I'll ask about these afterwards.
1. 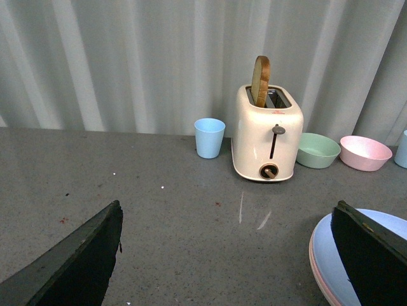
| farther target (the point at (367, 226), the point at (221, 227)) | the point at (221, 227) |
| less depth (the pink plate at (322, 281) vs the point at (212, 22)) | the pink plate at (322, 281) |
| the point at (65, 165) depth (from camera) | 618 millimetres |
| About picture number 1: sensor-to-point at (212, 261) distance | 399 millimetres |
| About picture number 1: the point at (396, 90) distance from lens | 653 millimetres |
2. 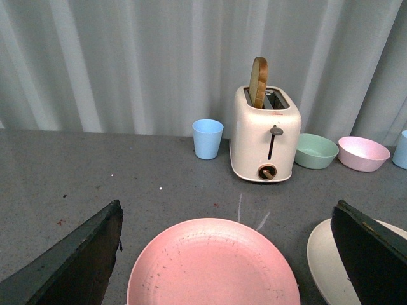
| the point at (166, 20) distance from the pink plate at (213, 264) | 561 millimetres |
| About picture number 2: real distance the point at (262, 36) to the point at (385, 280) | 642 millimetres |
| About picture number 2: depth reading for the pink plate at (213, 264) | 398 millimetres |
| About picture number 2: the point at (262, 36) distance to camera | 618 millimetres |
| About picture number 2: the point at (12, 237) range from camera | 430 millimetres |
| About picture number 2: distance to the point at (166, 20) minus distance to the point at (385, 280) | 545 millimetres |
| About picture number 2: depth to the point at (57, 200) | 513 millimetres |
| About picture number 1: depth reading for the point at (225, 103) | 737 millimetres |
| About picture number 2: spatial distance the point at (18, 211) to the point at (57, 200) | 68 millimetres |
